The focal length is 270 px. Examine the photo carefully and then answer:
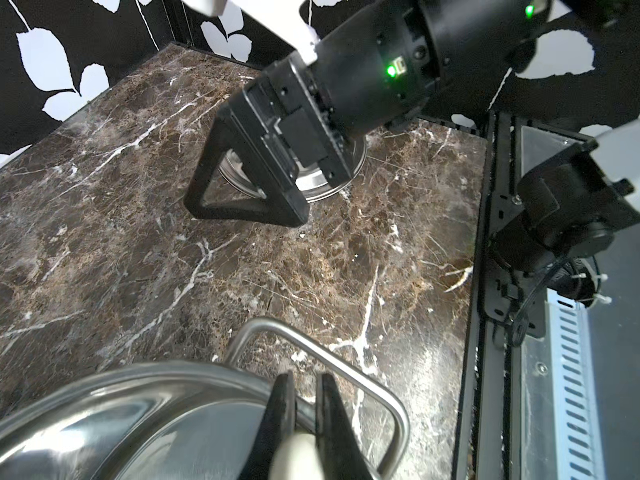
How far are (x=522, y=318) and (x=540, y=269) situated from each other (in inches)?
2.73

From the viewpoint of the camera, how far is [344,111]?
0.14m

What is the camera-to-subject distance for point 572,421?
0.29 metres

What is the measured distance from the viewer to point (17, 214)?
0.36 m

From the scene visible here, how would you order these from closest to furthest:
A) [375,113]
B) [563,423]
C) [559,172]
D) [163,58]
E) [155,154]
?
[375,113] → [559,172] → [563,423] → [155,154] → [163,58]

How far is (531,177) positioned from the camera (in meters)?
0.29

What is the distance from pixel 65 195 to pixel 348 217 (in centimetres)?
42.1

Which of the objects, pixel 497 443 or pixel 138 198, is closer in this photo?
pixel 497 443

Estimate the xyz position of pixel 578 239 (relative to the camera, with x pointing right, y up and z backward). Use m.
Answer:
(0.240, 0.001, -0.264)

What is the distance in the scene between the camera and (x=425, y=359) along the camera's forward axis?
313 millimetres

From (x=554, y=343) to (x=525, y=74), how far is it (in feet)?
1.41

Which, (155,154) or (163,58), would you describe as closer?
(155,154)

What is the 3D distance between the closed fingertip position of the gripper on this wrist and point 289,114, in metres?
0.11

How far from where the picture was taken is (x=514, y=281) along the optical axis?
35.4 centimetres

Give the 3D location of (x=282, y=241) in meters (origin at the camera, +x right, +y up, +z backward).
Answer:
(-0.053, -0.001, -0.370)

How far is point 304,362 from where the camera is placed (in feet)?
0.99

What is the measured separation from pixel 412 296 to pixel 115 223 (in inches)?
16.24

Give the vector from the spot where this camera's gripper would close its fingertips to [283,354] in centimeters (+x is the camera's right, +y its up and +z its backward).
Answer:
(-3.6, -7.2, -20.6)

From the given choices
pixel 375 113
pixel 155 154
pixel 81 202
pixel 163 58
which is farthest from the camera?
pixel 163 58

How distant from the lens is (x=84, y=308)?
30.5 cm

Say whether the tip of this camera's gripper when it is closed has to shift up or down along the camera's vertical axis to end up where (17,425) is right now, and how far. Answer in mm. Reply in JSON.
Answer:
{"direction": "down", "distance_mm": 34}

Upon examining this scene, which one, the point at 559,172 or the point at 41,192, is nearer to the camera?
the point at 559,172

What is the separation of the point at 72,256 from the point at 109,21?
0.46 metres

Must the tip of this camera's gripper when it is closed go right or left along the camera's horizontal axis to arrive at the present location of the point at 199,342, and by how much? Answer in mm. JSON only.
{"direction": "left", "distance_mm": 132}

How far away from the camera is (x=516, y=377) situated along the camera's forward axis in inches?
12.34

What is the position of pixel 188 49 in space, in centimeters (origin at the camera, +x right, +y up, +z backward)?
(-30.2, 40.9, -59.0)

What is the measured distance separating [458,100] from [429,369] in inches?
19.50
